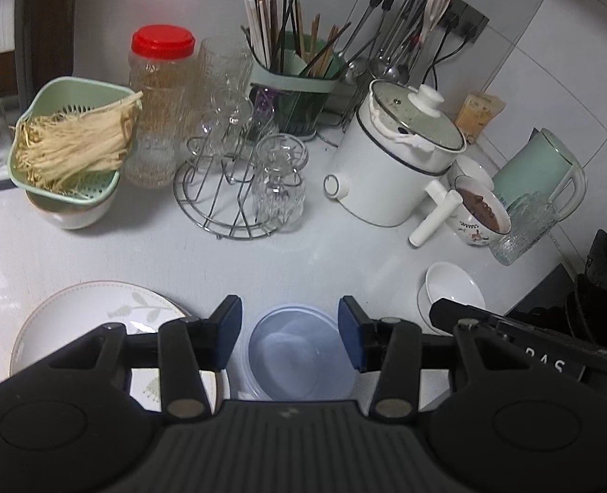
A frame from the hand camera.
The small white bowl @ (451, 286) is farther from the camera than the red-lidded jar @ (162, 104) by 0.171 metres.
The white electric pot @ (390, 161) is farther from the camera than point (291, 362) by 0.094 metres.
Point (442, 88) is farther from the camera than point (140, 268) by 0.478 metres.
